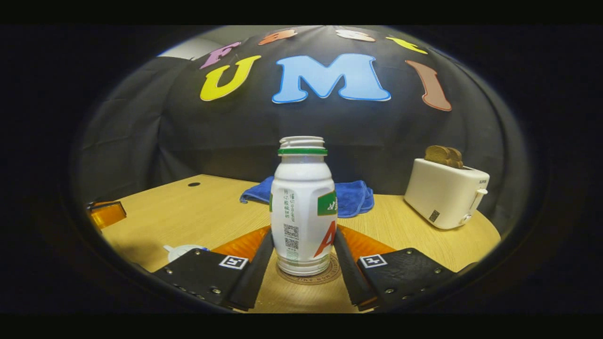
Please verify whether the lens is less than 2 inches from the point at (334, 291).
No
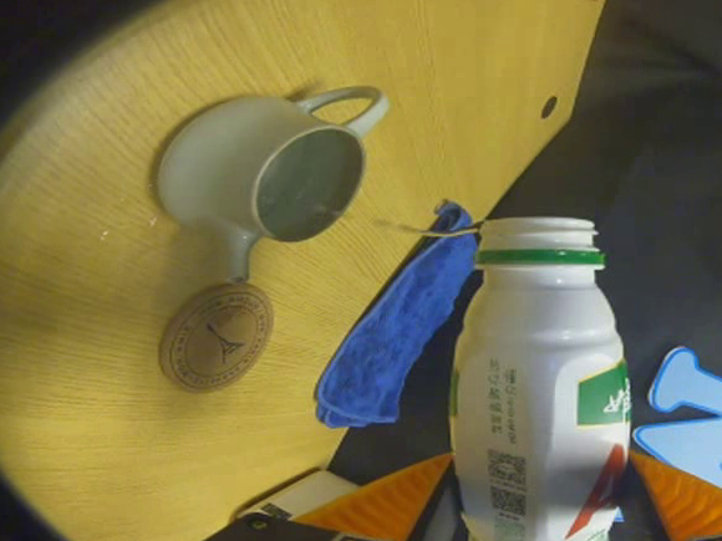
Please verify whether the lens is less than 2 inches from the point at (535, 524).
No
